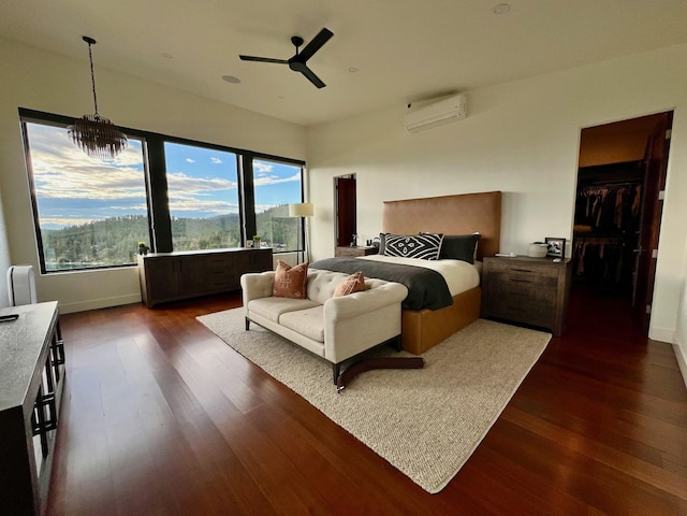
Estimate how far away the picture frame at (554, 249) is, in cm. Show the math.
Edge pixels: (555, 237), (555, 258)
True span ~ 24.2 cm
Span in pixels = 258 - 237 = 21 px
Focal length ~ 290 px
Depth = focal length * true span / span in pixels = 290 * 24.2 / 21 = 334.2 cm
